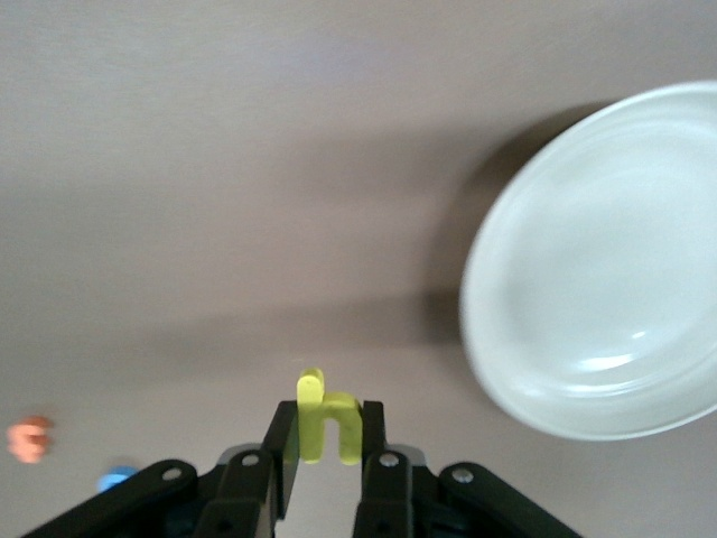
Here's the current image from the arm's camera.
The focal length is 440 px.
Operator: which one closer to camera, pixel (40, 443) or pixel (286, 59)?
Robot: Pixel (286, 59)
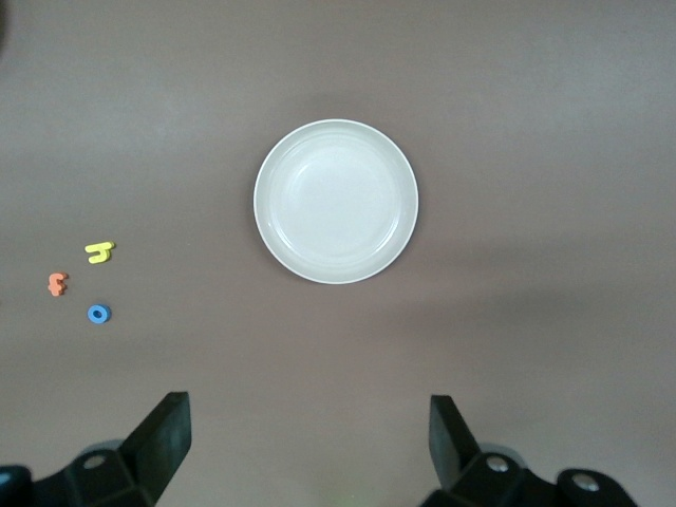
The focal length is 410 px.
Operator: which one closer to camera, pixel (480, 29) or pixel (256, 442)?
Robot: Pixel (480, 29)
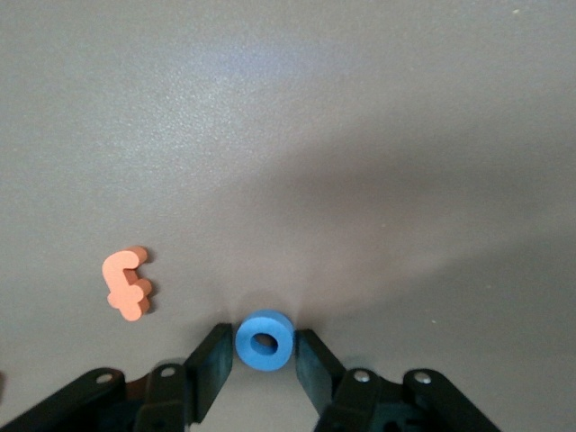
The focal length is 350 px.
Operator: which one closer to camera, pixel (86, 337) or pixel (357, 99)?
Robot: Pixel (357, 99)
